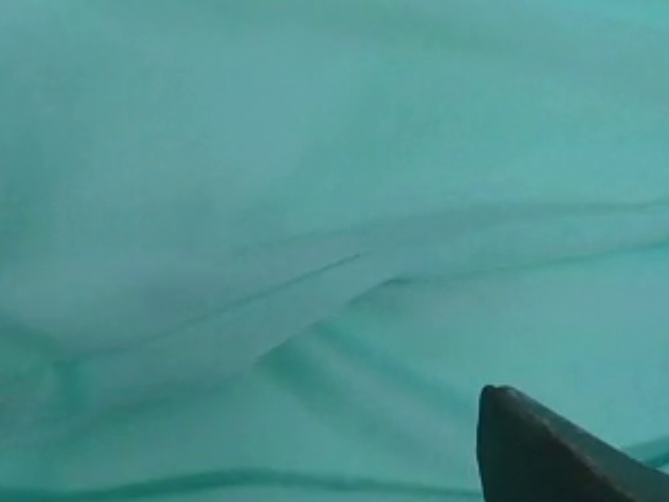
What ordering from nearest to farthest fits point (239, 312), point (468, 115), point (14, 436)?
point (14, 436) → point (239, 312) → point (468, 115)

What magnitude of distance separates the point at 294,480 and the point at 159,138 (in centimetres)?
10.1

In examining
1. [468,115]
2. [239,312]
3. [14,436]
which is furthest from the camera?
[468,115]

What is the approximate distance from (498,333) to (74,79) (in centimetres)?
14.1

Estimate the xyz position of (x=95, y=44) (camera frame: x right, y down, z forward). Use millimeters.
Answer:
(-63, -54, 229)

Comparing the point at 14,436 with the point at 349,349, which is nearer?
the point at 14,436

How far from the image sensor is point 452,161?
0.27 metres

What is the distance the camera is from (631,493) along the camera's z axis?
0.321 feet

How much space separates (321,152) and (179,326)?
0.06 m

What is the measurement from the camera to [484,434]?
0.481 feet

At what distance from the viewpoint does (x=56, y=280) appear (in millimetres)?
226

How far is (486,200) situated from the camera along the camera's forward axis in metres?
0.27

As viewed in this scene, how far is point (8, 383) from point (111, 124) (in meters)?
0.07

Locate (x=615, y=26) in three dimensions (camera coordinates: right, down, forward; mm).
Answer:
(87, -70, 285)

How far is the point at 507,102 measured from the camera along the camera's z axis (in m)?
0.27

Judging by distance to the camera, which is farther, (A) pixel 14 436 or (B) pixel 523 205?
(B) pixel 523 205

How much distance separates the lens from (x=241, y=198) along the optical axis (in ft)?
0.80

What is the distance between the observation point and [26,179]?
0.732 ft

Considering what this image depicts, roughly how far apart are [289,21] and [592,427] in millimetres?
154

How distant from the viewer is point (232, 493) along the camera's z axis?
0.794 feet

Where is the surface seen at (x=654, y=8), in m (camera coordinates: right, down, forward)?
(0.100, -0.077, 0.290)

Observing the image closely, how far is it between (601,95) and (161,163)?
0.14m

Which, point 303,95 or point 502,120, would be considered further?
point 502,120
